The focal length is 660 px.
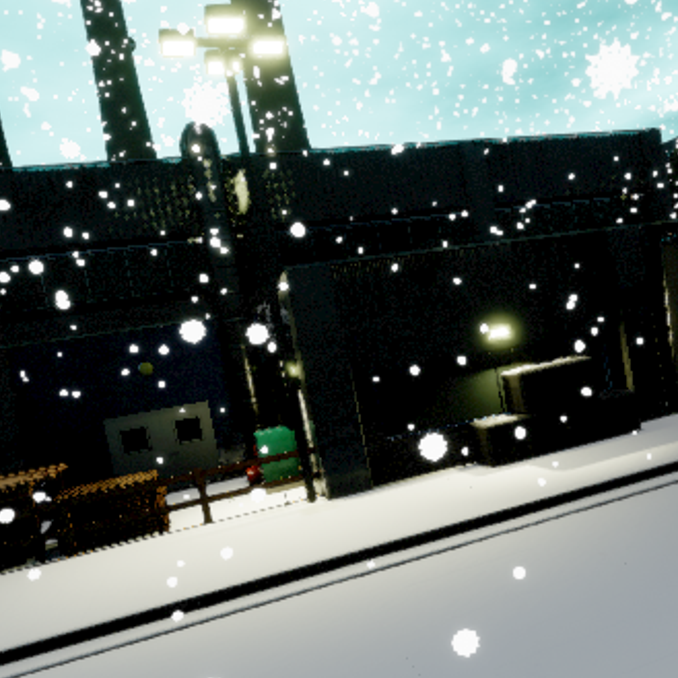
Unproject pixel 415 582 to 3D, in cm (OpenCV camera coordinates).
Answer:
(104, 327, 858)

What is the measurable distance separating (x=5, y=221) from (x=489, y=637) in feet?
64.0

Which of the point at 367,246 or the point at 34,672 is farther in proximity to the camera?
the point at 367,246

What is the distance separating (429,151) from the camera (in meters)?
23.9

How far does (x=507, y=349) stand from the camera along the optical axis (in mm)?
15338

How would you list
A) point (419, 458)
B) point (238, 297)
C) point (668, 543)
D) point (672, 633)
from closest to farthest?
1. point (672, 633)
2. point (668, 543)
3. point (419, 458)
4. point (238, 297)

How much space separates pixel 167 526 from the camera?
15450 mm

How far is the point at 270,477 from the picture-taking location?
57.3ft

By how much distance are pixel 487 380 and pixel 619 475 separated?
500 centimetres

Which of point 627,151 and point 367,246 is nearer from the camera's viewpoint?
point 367,246

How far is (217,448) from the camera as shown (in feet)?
71.7

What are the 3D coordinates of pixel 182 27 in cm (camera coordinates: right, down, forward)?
(-212, -443, 1042)

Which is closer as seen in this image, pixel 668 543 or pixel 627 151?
pixel 668 543

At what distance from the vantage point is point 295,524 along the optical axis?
1247 centimetres

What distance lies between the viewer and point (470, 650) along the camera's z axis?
2.51 meters

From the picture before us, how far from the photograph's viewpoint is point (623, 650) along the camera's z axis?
5.48 metres

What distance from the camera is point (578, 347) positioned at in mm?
9891

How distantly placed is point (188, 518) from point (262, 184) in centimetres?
1119

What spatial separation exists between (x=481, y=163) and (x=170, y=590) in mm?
18901

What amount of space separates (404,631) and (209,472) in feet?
26.4

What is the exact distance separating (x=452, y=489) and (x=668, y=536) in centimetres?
505

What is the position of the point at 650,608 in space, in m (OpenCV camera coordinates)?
(3.17, 2.77, 6.13)

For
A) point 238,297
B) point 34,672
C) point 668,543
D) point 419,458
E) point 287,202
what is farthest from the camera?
point 287,202
